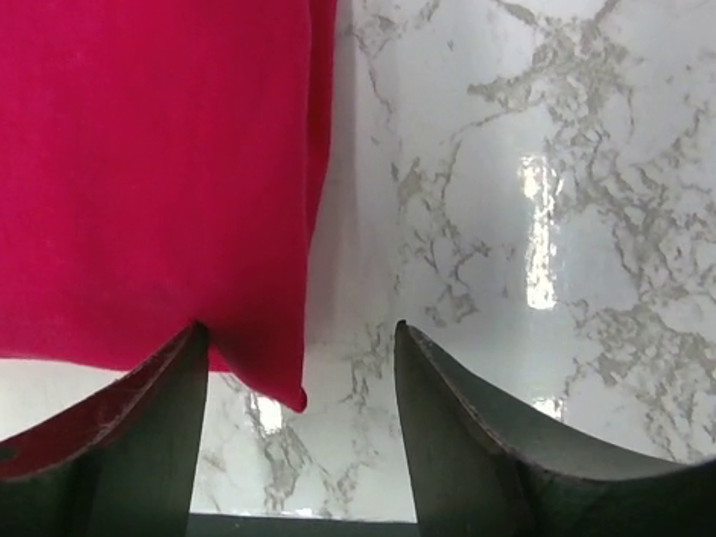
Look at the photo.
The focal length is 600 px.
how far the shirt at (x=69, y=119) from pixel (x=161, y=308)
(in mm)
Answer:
54
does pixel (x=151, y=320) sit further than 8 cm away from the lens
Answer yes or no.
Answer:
yes
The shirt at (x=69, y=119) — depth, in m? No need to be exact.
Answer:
0.14
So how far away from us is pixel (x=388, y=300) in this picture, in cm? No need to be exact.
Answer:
15
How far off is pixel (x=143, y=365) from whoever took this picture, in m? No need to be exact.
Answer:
0.11
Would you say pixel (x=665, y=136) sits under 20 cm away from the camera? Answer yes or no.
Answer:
yes
